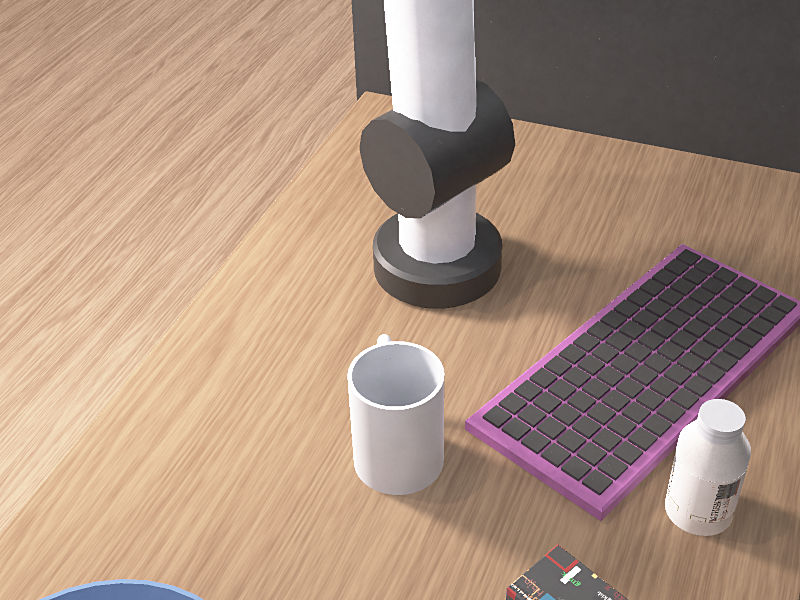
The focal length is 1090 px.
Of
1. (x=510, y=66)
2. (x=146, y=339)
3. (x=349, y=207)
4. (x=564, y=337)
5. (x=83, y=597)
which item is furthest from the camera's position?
(x=146, y=339)

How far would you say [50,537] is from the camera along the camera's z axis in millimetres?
788

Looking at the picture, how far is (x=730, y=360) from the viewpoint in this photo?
885mm

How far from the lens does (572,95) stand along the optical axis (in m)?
1.155

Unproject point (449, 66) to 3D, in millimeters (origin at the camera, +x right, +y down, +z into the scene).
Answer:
(38, -179, 841)

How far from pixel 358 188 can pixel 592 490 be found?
1.453 ft

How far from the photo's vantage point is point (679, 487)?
2.501 feet

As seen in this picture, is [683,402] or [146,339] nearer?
[683,402]

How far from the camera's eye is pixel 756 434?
2.781ft

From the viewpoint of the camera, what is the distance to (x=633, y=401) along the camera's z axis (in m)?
0.854

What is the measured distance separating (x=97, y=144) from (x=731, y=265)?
1.825 m

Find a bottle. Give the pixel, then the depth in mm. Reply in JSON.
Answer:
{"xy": [709, 469], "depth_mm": 733}

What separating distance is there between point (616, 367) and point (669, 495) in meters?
0.133

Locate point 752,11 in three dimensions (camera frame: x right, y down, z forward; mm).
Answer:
(330, -270, 1026)

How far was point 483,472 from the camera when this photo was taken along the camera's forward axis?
825 millimetres

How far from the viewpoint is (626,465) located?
80.5 cm

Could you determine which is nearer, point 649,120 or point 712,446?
point 712,446

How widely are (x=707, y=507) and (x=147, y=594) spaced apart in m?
0.379
